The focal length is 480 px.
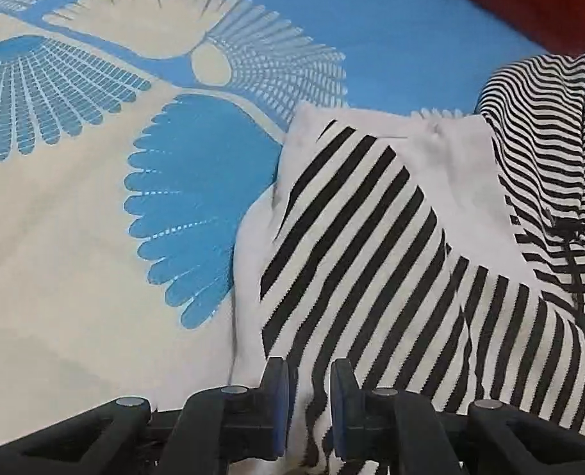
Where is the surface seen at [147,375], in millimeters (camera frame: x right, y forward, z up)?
(-70, 214, -65)

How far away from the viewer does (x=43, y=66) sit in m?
0.301

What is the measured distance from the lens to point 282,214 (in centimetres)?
27.1

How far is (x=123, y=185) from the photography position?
10.53 inches

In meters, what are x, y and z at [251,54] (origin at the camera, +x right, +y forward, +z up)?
(-0.034, 0.369, 0.150)

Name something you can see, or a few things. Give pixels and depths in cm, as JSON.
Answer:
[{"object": "bed", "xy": [6, 274], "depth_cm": 21.8}]

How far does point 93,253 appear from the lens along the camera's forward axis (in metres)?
0.239

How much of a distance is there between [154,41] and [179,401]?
274mm

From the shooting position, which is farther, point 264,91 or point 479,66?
point 479,66

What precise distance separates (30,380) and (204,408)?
0.151m

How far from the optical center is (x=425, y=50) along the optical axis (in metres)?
0.461

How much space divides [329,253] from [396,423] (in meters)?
0.172

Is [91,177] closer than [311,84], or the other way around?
[91,177]

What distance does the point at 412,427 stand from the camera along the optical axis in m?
0.085

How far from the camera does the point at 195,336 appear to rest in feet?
0.760

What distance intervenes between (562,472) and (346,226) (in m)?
0.213

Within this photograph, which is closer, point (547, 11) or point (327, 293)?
point (327, 293)

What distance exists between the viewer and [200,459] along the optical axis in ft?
0.239
